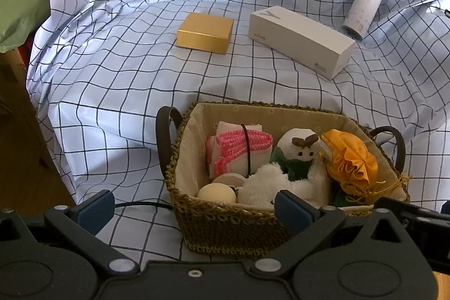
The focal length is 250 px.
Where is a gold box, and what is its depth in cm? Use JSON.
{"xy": [205, 33], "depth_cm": 37.3}
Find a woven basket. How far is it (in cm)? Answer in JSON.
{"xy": [220, 224], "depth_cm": 17.8}
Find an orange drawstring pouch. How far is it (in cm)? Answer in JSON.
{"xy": [350, 164], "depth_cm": 19.0}
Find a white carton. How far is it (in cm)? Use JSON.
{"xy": [300, 41], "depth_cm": 35.2}
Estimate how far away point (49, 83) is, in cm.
37.0
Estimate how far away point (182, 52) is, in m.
0.387
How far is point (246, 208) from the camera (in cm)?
16.6
